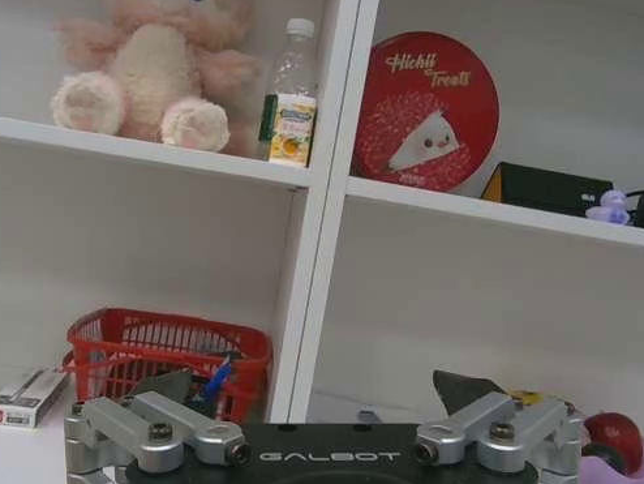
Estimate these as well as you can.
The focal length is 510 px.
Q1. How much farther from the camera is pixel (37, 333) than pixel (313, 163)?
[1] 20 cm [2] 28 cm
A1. 1

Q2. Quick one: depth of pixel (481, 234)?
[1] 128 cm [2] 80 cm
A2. 2

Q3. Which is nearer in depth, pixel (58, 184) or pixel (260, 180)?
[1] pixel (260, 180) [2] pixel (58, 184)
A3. 1

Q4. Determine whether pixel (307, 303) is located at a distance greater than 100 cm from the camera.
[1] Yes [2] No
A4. 2

